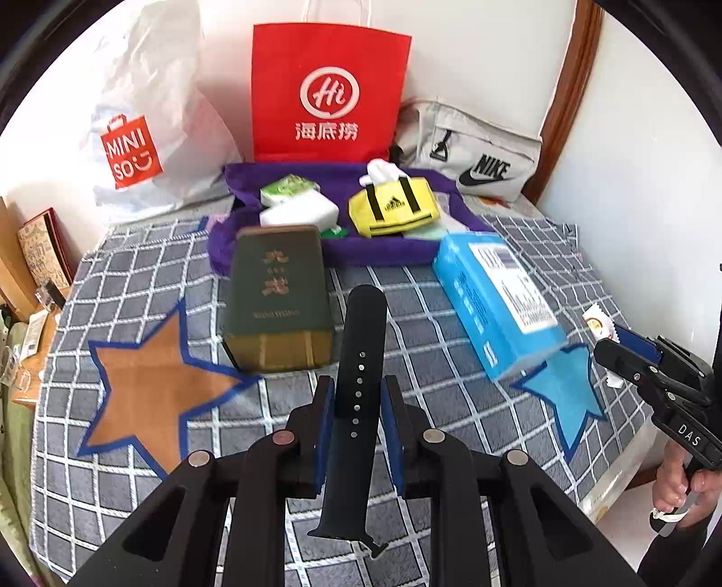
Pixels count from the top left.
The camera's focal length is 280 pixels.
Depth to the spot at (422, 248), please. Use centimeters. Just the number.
30.3
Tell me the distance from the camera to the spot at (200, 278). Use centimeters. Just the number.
26.7
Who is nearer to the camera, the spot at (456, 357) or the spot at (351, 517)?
spot at (351, 517)
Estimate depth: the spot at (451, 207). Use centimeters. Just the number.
39.7
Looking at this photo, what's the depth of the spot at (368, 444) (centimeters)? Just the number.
11.3
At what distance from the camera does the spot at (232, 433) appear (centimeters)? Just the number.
18.5
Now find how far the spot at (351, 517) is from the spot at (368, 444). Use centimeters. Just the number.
3.8
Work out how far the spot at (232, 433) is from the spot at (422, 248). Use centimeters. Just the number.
26.6
